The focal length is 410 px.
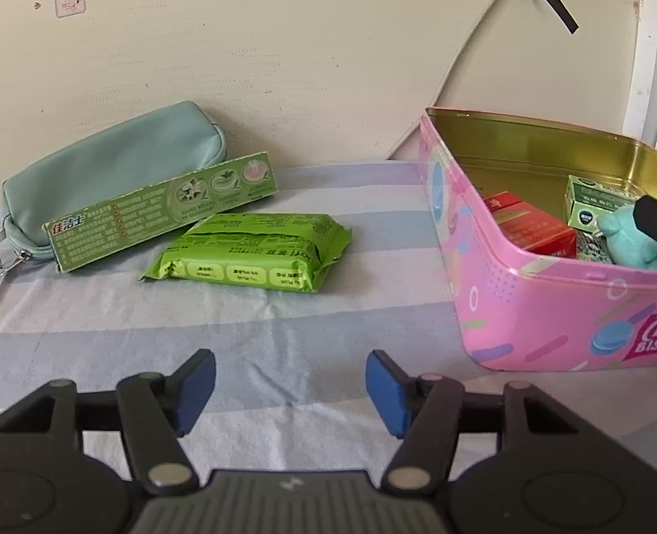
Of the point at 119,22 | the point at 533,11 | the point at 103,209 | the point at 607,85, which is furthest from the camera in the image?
the point at 607,85

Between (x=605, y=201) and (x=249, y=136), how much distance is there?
1.209 ft

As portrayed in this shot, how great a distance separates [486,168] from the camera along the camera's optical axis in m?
0.431

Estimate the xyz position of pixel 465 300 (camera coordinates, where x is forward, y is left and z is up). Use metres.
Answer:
(0.219, -0.077, -0.019)

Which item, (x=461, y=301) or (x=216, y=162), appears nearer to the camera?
(x=461, y=301)

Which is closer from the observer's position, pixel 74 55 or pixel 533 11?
pixel 74 55

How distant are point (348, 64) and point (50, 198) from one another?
318 mm

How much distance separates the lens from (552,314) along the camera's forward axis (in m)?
0.173

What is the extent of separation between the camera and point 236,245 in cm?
24.8

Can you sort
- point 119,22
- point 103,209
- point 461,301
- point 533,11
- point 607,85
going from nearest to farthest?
point 461,301, point 103,209, point 119,22, point 533,11, point 607,85

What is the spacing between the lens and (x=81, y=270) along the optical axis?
0.268 metres

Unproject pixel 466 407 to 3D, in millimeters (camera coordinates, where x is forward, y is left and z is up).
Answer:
(94, -35, -35)

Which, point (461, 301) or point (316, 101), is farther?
point (316, 101)

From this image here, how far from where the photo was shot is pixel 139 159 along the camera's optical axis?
332 millimetres

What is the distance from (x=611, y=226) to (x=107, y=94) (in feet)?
1.556

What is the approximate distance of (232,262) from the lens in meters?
0.239

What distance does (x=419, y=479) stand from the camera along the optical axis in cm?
6.2

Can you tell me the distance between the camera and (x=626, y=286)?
6.21 inches

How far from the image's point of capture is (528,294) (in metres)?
0.169

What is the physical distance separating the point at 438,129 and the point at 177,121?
0.272 meters

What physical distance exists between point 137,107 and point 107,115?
1.37 inches

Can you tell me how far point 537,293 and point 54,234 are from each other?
0.987ft

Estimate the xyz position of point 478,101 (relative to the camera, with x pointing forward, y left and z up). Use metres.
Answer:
(0.439, -0.185, 0.198)
